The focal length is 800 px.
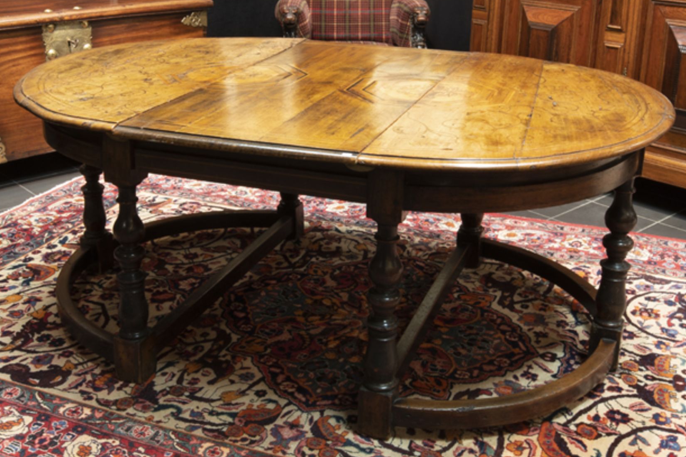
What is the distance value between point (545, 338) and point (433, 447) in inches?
28.0

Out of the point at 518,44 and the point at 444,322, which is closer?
the point at 444,322

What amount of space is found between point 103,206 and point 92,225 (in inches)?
7.4

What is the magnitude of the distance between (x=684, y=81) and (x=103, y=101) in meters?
2.50

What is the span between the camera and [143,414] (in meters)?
2.18

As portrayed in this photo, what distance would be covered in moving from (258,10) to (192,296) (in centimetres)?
351

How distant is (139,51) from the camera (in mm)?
2890

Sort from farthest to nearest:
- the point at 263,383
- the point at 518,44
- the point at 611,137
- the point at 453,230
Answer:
1. the point at 518,44
2. the point at 453,230
3. the point at 263,383
4. the point at 611,137

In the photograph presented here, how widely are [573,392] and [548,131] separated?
0.72 meters

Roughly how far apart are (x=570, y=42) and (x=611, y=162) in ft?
6.54

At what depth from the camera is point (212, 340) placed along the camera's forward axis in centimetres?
255

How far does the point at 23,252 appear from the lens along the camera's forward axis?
317cm

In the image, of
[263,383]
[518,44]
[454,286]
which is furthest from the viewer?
[518,44]

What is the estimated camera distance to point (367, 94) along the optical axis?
2.36 metres

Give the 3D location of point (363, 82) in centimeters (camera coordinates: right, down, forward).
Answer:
(6, -46, 252)

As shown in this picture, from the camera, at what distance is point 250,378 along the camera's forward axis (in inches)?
92.3

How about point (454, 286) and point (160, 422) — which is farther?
point (454, 286)

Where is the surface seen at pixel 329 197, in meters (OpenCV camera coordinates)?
(-0.03, -0.08, 1.97)

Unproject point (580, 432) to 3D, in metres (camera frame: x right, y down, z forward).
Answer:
(0.62, 0.54, 2.11)

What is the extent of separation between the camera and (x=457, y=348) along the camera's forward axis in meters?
2.51

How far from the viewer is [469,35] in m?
4.98

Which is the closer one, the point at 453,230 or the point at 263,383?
the point at 263,383

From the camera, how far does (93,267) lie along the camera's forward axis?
3.01 meters
